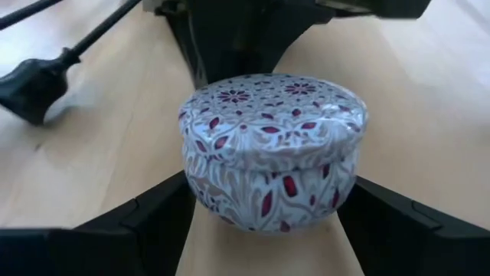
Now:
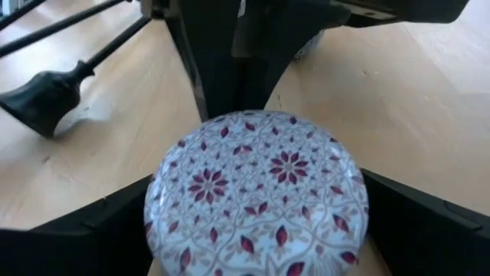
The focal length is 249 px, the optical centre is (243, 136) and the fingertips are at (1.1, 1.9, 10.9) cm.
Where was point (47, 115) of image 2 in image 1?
[36, 102]
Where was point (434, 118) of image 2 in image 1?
[394, 107]
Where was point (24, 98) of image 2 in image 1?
[13, 86]
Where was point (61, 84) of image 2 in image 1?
[49, 72]
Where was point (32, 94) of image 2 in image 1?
[20, 82]
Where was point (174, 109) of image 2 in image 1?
[162, 100]
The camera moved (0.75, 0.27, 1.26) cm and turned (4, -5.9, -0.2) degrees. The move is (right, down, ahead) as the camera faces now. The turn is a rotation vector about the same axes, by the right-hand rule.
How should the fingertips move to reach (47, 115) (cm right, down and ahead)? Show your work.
Same point in image 1: (36, 102)
Lens distortion: small
Without the rotation = (36, 102) rotated by (-4, 5.9, 0.2) degrees = (77, 121)
Parallax in x = 77 − 47 = 30 px
Pixels from centre = 77 − 243 = -166 px
Depth = (focal length × move right − pixels from centre × move ahead) / parallax = (249 × 0.75 − (-166) × 1.26) / 30 = (186.75 − (-209.16)) / 30 = 395.91 / 30 = 13.2 cm
Right of the camera = (x − centre x) × depth / focal length = (47 − 243) × 13.2 / 249 = -10.4 cm
Down from the camera = (y − centre y) × depth / focal length = (115 − 136) × 13.2 / 249 = -1.1 cm
From the fingertips = (right, down, depth) − fingertips = (-10.4, -1.1, 13.2) − (1.1, 1.9, 10.9) = (-11.5, -3.0, 2.3) cm
Between the fingers? no
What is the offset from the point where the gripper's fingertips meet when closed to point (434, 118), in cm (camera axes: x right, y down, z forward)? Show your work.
Same point in image 1: (394, 107)
Lens distortion: small
Without the rotation = (394, 107) rotated by (-4, 5.9, 0.2) degrees = (431, 124)
Parallax in y = 124 − 118 = 6 px, too small to triangulate
Depth by eye ≈ 13.3 cm
Right of the camera = (x − centre x) × depth / focal length = (434 − 243) × 13.3 / 249 = 10.2 cm
Down from the camera = (y − centre y) × depth / focal length = (118 − 136) × 13.3 / 249 = -1.0 cm
From the fingertips = (right, down, depth) − fingertips = (10.2, -1.0, 13.3) − (1.1, 1.9, 10.9) = (9.1, -2.9, 2.4) cm
Between the fingers? no
